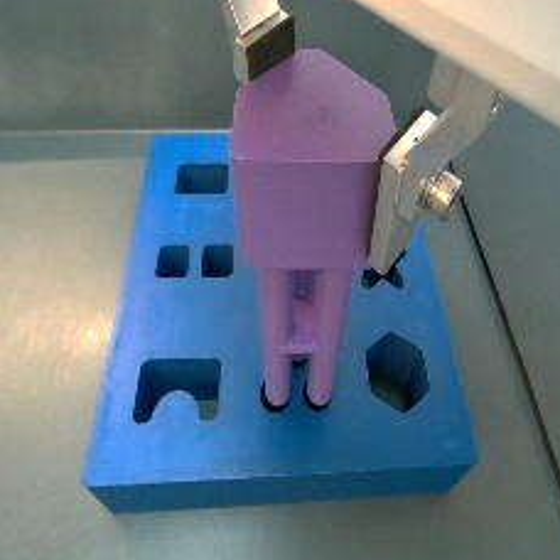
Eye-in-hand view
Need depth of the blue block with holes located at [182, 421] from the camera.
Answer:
22.5 cm
